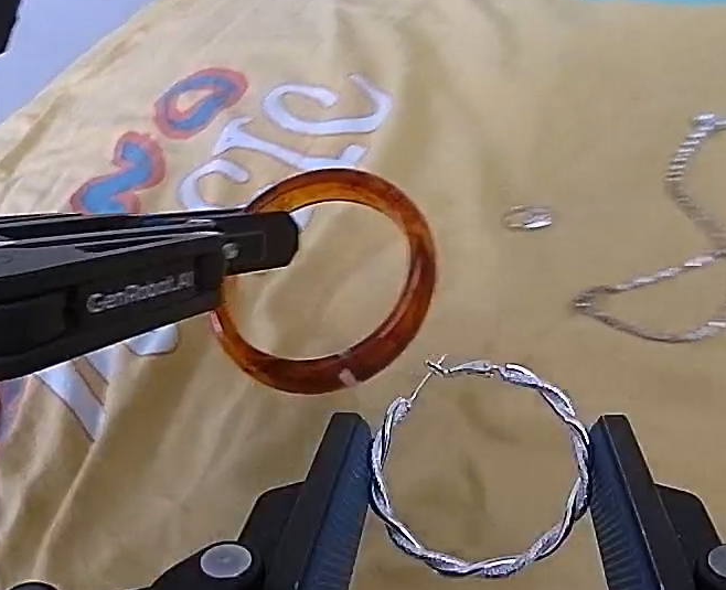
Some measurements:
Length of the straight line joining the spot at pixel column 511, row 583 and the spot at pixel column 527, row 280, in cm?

Approximately 12.9 cm.

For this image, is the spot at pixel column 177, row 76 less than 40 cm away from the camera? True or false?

False.

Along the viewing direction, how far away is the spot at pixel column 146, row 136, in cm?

Approximately 51.0 cm.

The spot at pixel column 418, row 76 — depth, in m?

Approximately 0.416 m.

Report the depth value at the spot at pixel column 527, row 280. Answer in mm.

Approximately 278 mm.

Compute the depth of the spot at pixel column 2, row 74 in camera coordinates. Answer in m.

Approximately 1.353 m.

